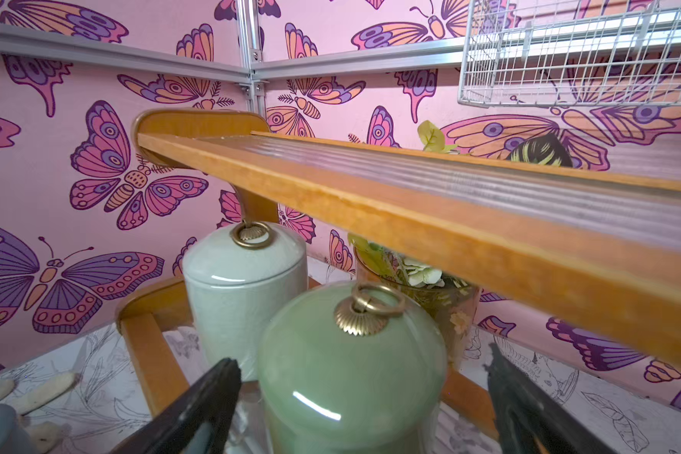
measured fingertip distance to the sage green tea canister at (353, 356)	0.8 centimeters
